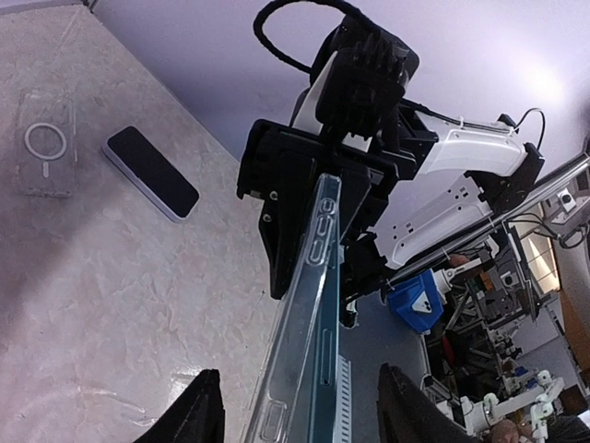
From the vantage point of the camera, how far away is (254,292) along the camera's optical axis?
462 mm

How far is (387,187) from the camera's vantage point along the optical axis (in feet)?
0.698

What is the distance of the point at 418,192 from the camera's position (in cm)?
73.0

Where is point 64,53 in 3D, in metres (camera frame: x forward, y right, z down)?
(0.362, -0.354, -0.256)

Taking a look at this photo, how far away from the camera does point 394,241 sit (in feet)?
1.797

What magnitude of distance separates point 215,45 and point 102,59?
8.97 inches

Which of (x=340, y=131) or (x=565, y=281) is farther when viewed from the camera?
(x=565, y=281)

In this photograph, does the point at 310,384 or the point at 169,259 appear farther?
the point at 169,259

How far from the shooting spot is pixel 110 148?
35.7cm

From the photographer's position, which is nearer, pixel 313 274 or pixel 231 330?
pixel 313 274

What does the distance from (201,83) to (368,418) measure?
2.379 feet

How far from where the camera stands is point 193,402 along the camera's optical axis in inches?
2.83

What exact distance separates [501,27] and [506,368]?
11.010ft

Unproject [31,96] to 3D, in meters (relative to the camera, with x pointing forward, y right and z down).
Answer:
(0.289, -0.327, -0.156)

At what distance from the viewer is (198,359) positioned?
324 millimetres

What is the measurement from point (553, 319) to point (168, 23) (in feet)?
13.891

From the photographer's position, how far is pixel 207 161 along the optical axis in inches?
21.42
